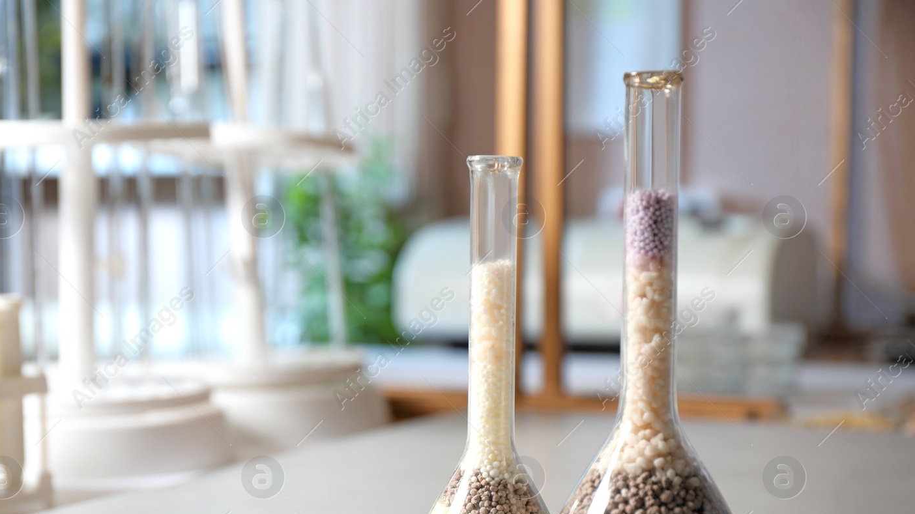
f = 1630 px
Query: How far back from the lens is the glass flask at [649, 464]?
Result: ~65 cm
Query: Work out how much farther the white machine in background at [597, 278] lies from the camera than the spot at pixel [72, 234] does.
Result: ~42 cm
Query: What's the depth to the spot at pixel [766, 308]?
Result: ~153 cm
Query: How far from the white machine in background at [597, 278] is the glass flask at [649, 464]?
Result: ~98 cm
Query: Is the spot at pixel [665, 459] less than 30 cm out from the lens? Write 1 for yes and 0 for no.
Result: 0
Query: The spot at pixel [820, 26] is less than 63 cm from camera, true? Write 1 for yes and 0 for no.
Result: 0
